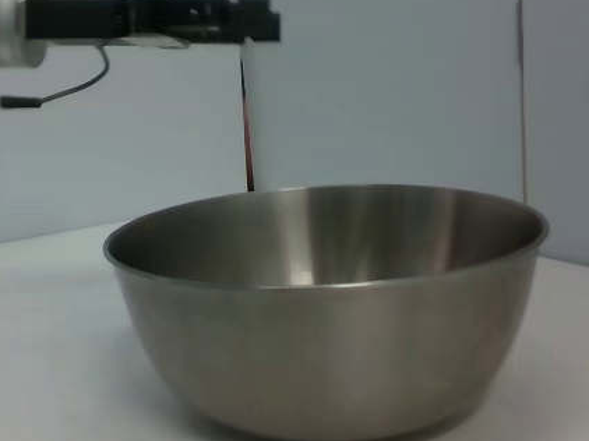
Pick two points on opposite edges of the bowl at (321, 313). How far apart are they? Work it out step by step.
Physical span ≈ 17.5 cm
Edge pixels: (130, 314), (522, 314)
Span in the image = 522 − 130 = 392 px
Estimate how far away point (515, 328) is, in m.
0.381
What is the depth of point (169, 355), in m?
0.383
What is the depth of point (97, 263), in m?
0.763
